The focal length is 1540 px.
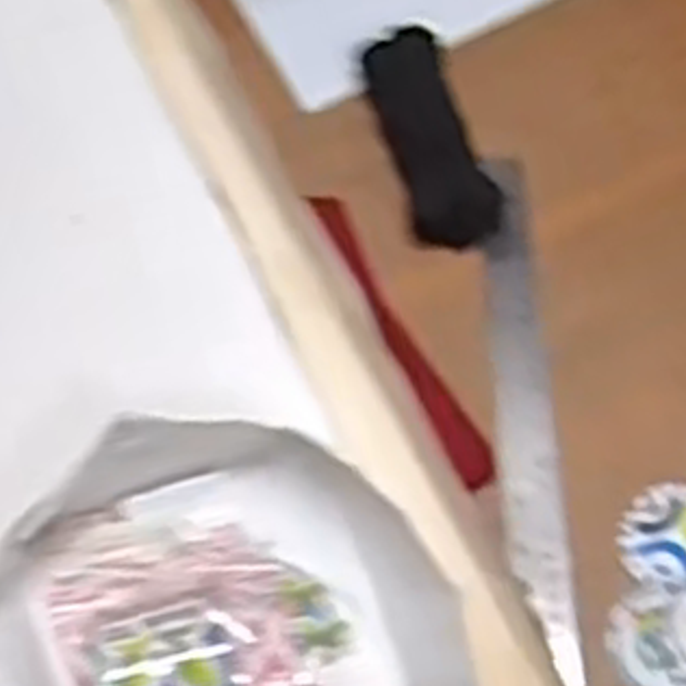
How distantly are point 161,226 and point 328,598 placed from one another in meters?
0.190

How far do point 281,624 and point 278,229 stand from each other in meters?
0.174

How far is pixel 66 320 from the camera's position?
2.206 feet

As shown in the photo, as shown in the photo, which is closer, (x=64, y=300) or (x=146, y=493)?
(x=146, y=493)

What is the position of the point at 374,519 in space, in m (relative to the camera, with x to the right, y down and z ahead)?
(0.012, 0.065, 0.564)

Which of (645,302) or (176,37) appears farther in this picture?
(645,302)

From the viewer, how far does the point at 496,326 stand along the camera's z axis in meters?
0.808

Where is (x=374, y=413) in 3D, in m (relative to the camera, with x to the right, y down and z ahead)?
(0.013, 0.028, 0.618)

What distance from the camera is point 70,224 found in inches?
26.66

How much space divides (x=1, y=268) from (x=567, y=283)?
0.319 m

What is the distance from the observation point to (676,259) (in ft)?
2.724

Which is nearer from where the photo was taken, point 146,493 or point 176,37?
point 146,493

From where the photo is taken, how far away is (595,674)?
2.397 ft

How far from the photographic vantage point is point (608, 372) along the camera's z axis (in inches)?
31.93

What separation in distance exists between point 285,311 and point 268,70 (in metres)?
0.278

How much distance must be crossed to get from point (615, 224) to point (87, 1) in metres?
0.317

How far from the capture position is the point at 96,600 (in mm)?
582

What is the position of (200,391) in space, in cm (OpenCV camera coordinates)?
(-6.0, 2.1, 66.0)

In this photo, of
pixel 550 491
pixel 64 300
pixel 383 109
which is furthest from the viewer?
pixel 383 109

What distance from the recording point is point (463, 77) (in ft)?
3.019

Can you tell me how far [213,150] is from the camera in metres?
0.667

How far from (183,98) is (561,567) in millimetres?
290

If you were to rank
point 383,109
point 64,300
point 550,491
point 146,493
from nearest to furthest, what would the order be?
point 146,493
point 64,300
point 550,491
point 383,109
